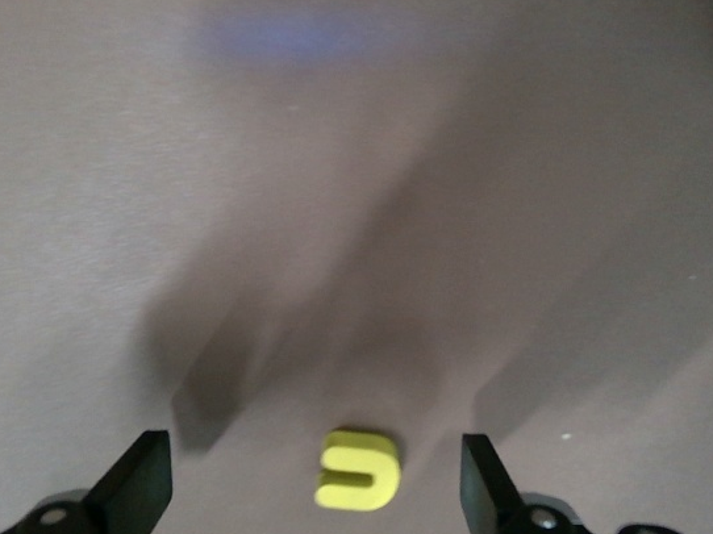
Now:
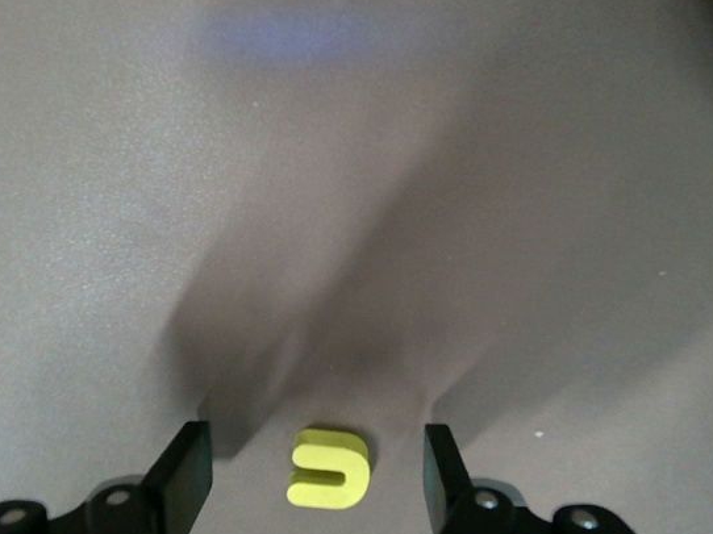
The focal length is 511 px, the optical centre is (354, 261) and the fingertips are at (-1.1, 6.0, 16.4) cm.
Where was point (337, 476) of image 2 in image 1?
[367, 478]
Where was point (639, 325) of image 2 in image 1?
[669, 329]
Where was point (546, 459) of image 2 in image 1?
[572, 461]
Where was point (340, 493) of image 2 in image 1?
[369, 495]
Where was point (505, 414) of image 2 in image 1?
[535, 417]
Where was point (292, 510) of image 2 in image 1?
[320, 512]
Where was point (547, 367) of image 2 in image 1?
[577, 370]
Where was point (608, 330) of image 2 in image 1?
[638, 334]
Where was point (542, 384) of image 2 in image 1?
[572, 387]
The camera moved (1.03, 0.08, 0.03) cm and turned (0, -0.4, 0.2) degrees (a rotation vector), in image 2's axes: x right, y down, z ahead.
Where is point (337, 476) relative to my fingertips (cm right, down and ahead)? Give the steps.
Match in image 1: (367, 478)
Lens distortion: small
Corrected for the turn = (367, 478) rotated by (0, 0.4, -0.2) degrees = (371, 478)
Disparity in x = 371 - 337 = 34 px
Pixels from centre = 371 - 354 = 17 px
Depth = (focal length × move right - pixels from centre × move ahead) / disparity = (511 × 1.03 - 17 × 0.03) / 34 = (526.33 - 0.51) / 34 = 525.82 / 34 = 15.5 cm
Right of the camera = (x - centre x) × depth / focal length = (337 - 354) × 15.5 / 511 = -0.5 cm
Down from the camera = (y - centre y) × depth / focal length = (476 - 261) × 15.5 / 511 = 6.5 cm
Offset = (right, down, depth) - fingertips = (-0.5, 6.5, 15.5) - (-1.1, 6.0, 16.4) = (0.6, 0.5, -0.9) cm
Between the fingers? yes
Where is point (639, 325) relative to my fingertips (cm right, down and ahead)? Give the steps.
Match in image 1: (669, 329)
Lens distortion: small
Corrected for the turn = (669, 329) rotated by (0, 0.4, -0.2) degrees = (674, 328)
Disparity in x = 674 - 639 = 35 px
Pixels from centre = 674 - 354 = 320 px
Depth = (focal length × move right - pixels from centre × move ahead) / disparity = (511 × 1.03 - 320 × 0.03) / 35 = (526.33 - 9.6) / 35 = 516.73 / 35 = 14.8 cm
Right of the camera = (x - centre x) × depth / focal length = (639 - 354) × 14.8 / 511 = 8.3 cm
Down from the camera = (y - centre y) × depth / focal length = (325 - 261) × 14.8 / 511 = 1.9 cm
Offset = (right, down, depth) - fingertips = (8.3, 1.9, 14.8) - (-1.1, 6.0, 16.4) = (9.4, -4.1, -1.6) cm
Between the fingers? no
